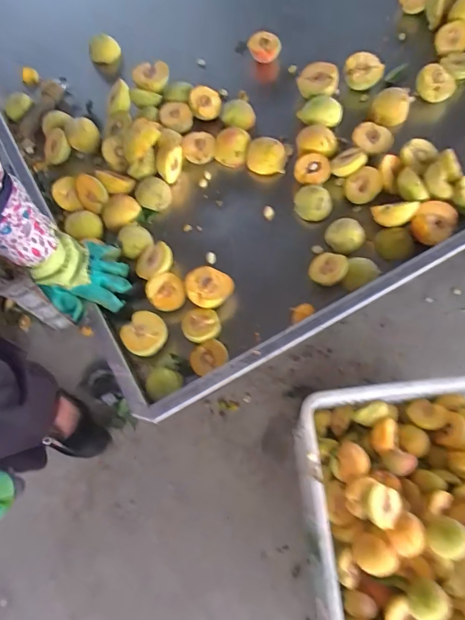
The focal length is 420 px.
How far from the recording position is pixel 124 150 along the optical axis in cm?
72.0

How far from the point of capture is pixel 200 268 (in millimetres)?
651

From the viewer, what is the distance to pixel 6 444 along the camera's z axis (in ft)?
1.439

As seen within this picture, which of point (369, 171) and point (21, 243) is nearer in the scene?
point (21, 243)

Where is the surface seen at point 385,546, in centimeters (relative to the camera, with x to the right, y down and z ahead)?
(24.5, 37.9, 63.8)

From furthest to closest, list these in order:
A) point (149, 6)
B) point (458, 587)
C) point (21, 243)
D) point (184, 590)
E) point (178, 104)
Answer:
point (149, 6) → point (184, 590) → point (178, 104) → point (458, 587) → point (21, 243)

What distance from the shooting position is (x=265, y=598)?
830 mm

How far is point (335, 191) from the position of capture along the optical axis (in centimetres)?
75.1

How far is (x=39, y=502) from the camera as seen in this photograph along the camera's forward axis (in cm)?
95.3

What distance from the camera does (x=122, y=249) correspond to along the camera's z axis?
68.5 centimetres

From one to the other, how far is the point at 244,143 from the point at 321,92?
0.556 feet

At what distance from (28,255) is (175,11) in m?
1.019

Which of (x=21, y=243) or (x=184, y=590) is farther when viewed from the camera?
(x=184, y=590)

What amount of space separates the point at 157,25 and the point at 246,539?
4.356 feet

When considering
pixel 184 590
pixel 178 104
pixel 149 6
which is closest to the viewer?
pixel 178 104

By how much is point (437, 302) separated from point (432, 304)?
0.040 feet

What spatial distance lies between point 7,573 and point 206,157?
96.3 cm

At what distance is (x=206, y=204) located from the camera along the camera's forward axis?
0.739m

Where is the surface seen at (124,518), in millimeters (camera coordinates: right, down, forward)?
(-245, 475, 921)

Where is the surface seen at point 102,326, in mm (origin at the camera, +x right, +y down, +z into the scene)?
(-188, 27, 610)

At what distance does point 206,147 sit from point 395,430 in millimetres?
610

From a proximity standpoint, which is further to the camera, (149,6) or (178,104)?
(149,6)

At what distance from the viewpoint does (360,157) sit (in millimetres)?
700
